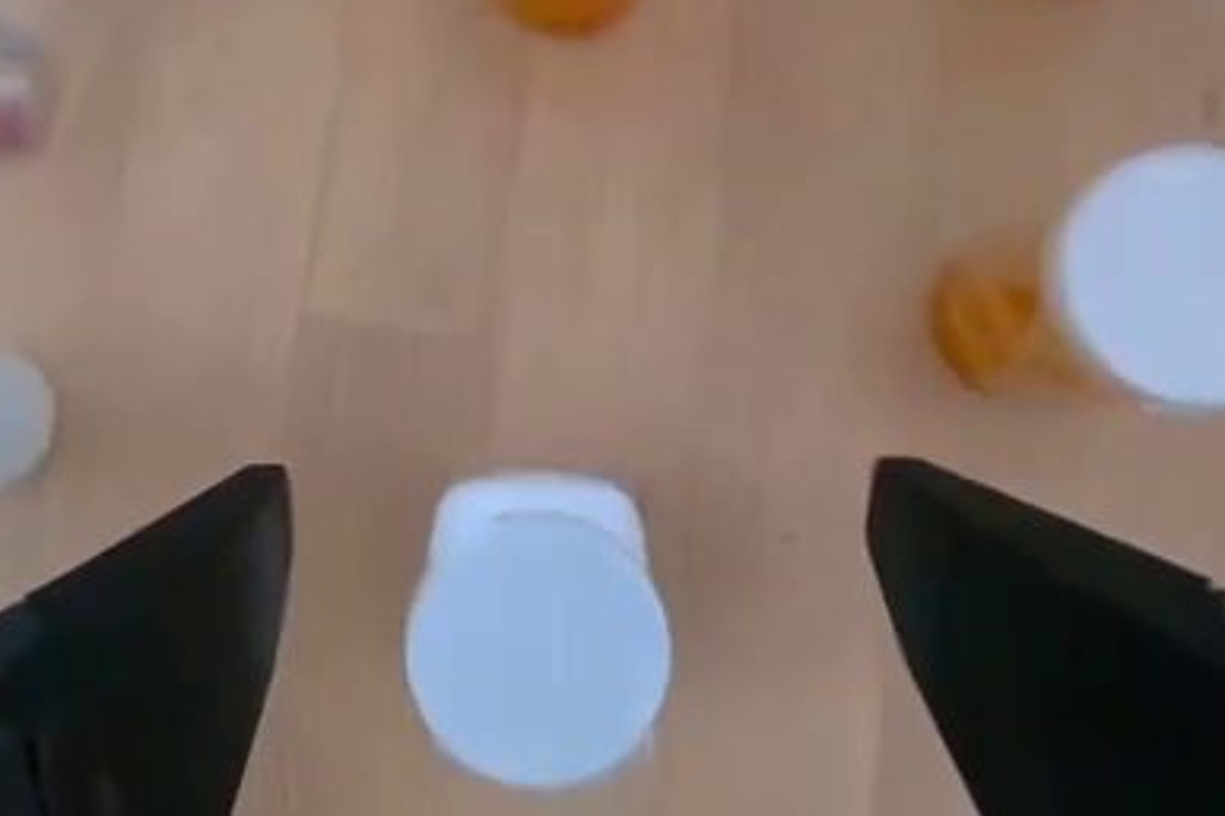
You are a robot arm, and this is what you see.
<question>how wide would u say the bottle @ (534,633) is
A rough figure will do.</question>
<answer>About 4 cm</answer>
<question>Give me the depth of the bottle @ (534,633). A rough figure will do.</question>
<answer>About 15 cm</answer>
